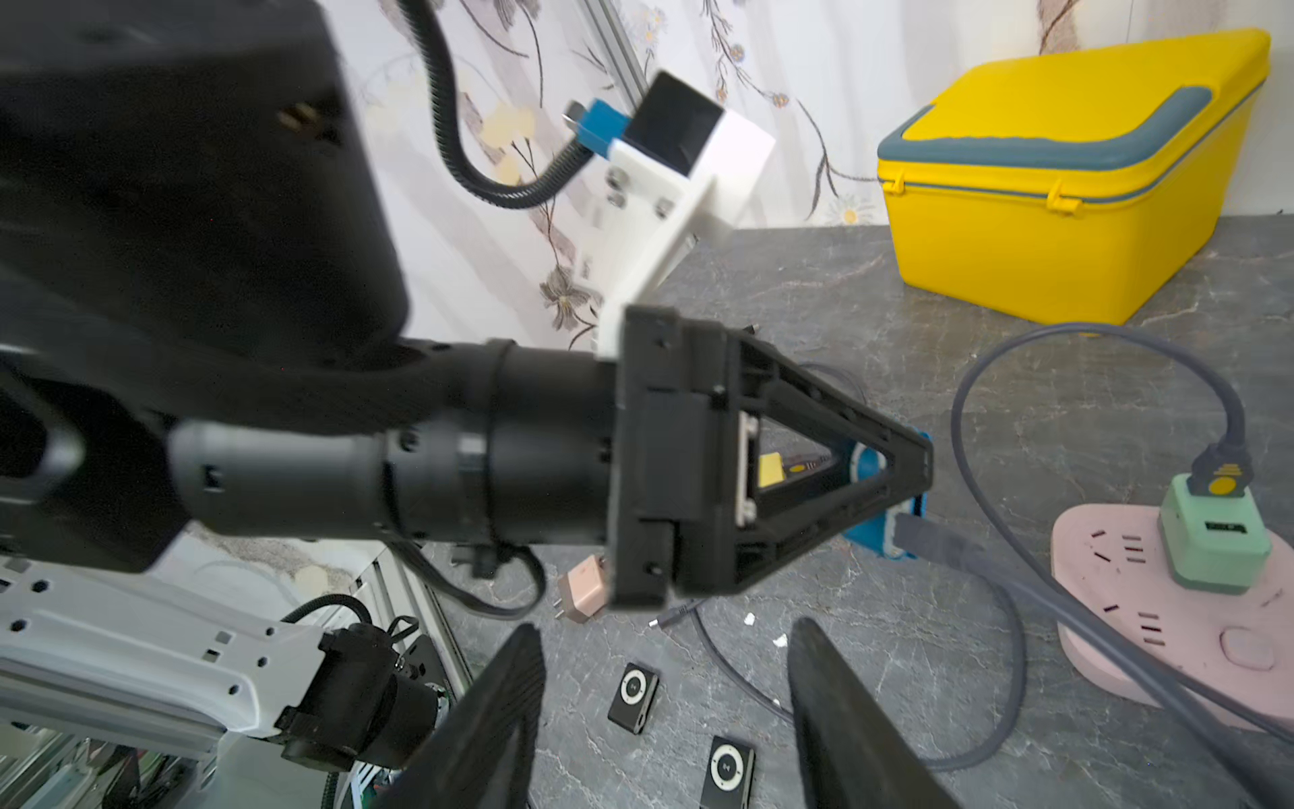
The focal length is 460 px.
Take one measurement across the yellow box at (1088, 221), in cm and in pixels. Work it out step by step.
True span ~ 22.0 cm
Opposite edges: (1067, 54), (1102, 322)
Apparent span = sqrt((1102 - 1067)**2 + (322 - 54)**2) = 270 px
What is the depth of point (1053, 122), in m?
0.342
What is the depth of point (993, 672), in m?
0.280
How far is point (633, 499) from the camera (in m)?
0.102
